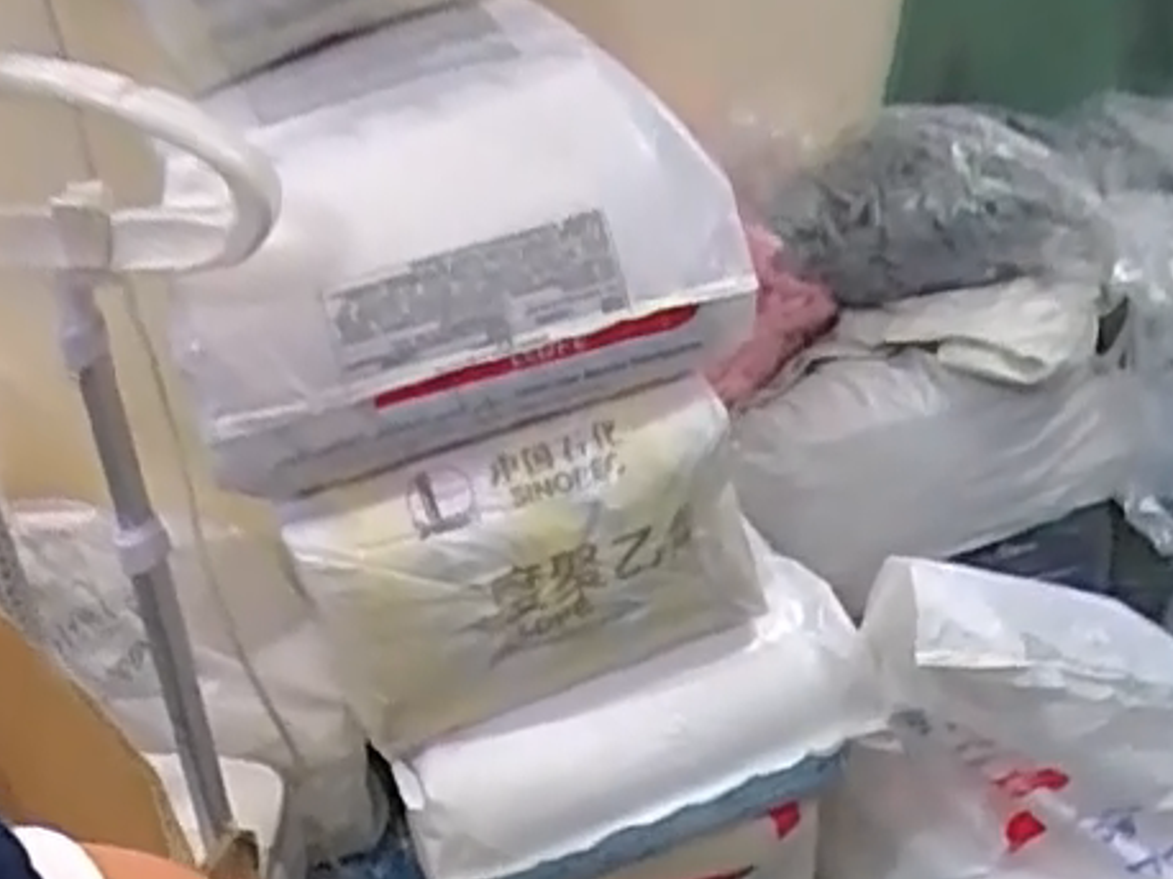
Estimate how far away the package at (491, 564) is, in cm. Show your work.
Edge pixels: (323, 637), (737, 500)
Physical size ≈ 31.4 cm
Size in pixels = √((737 - 323)² + (637 - 500)²) = 436 px
Focal length ≈ 1430 px
Distance from the camera = focal length × physical size / size in pixels = 1430 × 31.4 / 436 = 103.0 cm
